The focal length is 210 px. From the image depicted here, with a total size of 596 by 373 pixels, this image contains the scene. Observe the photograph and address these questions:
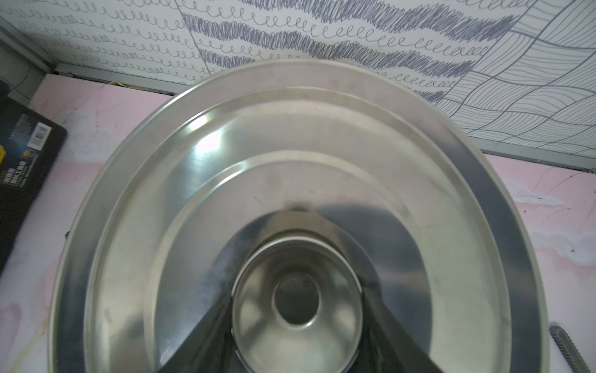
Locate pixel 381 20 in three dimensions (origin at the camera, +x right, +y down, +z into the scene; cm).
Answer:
(10.3, -19.1, 25.8)

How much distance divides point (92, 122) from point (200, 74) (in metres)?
0.227

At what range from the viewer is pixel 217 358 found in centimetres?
7.6

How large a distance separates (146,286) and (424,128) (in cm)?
18.2

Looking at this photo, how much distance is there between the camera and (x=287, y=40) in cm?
30.6

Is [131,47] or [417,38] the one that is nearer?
[417,38]

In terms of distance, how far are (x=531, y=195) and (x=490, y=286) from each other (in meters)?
0.406

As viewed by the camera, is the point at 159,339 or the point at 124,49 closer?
the point at 159,339

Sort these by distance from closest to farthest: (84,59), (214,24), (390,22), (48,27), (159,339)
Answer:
(159,339) < (390,22) < (214,24) < (48,27) < (84,59)

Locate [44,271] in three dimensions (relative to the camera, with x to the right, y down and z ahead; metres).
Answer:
(-0.405, 0.126, 0.332)

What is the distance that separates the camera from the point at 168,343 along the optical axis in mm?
112

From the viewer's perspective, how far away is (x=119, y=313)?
0.392 feet

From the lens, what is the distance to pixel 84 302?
0.118 metres

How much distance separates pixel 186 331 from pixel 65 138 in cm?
50.2

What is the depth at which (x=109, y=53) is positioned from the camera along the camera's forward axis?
1.321 feet

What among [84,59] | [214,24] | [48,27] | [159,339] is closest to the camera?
[159,339]

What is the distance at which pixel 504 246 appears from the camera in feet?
0.384

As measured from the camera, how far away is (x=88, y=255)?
4.73 inches

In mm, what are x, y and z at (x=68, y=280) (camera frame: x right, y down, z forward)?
(-129, 49, 117)

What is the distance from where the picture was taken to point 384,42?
28.2 centimetres

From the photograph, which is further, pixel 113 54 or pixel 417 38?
pixel 113 54

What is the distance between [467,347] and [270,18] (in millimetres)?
358

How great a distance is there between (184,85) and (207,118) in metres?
0.397
